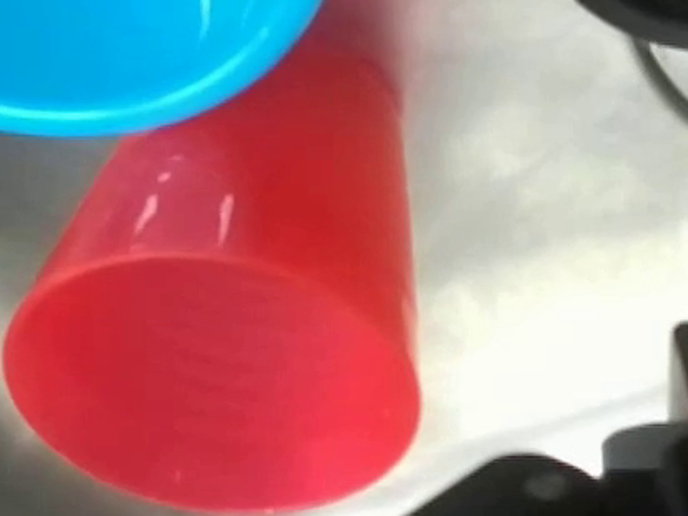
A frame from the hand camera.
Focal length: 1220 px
Query: How far from the camera would you say the spot at pixel [552, 328] is, in inches?
Result: approx. 13.1 in
Query: camera to the spot at pixel [663, 363] distance pls
Report lengths in inches.
Result: approx. 13.1 in
Query: Depth-wise, the spot at pixel [497, 307] or the spot at pixel [653, 137]: which comes first?
Result: the spot at pixel [653, 137]
Query: ok so the spot at pixel [563, 505] and the spot at pixel [240, 0], which one is further away from the camera in this shot
Result: the spot at pixel [240, 0]
